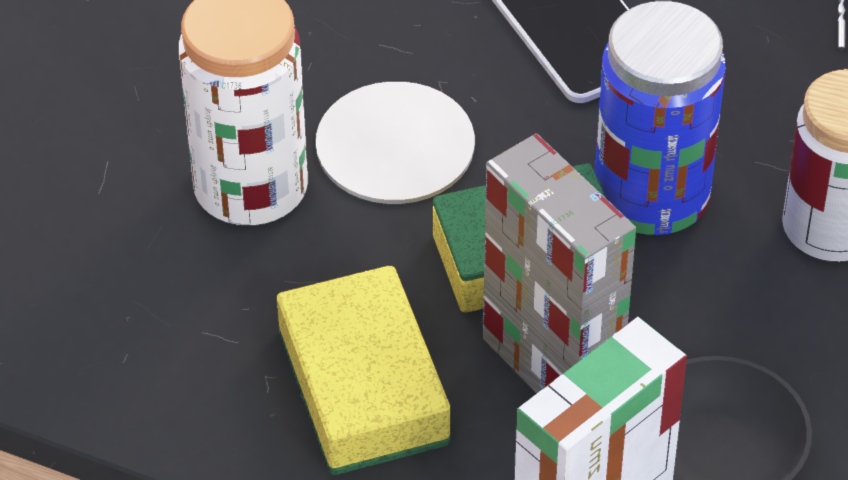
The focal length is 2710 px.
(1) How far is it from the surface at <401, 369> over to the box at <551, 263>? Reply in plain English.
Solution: Straight-line distance, the surface at <401, 369> to the box at <551, 263>: 13 centimeters.
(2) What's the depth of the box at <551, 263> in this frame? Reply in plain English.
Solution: In this image, the depth of the box at <551, 263> is roughly 152 centimeters.
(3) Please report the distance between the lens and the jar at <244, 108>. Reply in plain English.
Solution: Measured from the camera, the jar at <244, 108> is 162 centimeters away.
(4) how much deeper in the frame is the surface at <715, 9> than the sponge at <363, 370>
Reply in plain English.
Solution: The distance from the camera to the surface at <715, 9> minus the distance to the sponge at <363, 370> comes out to 24 centimeters.
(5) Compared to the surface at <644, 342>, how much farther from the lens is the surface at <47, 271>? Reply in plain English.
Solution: The depth of the surface at <47, 271> exceeds that of the surface at <644, 342> by 24 centimeters.
